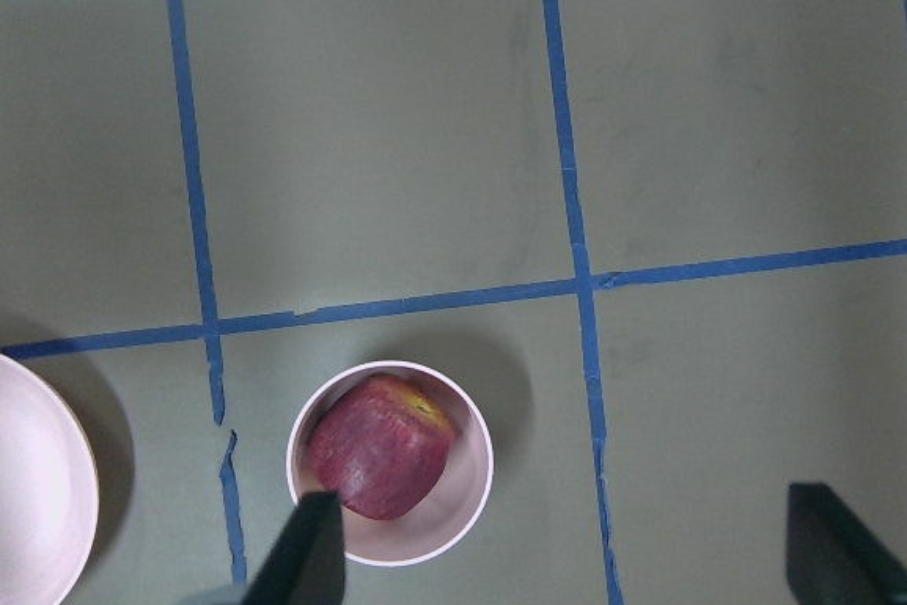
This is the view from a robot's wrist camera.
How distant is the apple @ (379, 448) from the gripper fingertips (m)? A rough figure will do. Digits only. 0.27
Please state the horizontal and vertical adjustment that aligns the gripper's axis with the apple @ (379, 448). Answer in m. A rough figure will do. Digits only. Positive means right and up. (-0.09, -0.08)
